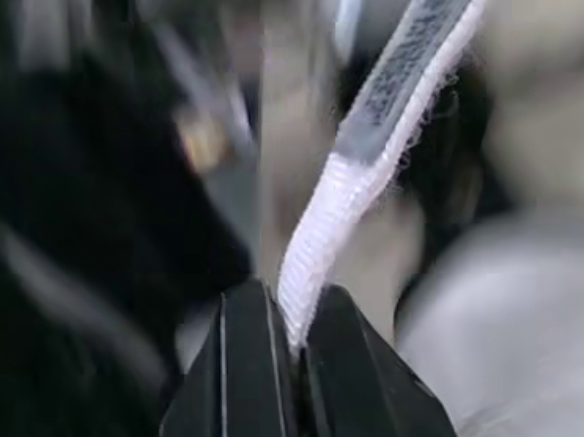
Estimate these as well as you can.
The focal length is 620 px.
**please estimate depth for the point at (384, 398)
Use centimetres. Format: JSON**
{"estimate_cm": 7}

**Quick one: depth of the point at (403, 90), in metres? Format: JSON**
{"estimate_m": 0.08}

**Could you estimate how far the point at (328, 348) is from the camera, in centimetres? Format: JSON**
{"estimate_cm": 7}

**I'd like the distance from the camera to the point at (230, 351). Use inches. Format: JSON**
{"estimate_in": 3}

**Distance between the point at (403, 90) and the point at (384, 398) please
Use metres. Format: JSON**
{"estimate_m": 0.04}

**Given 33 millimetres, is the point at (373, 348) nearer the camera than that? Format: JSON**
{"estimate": false}

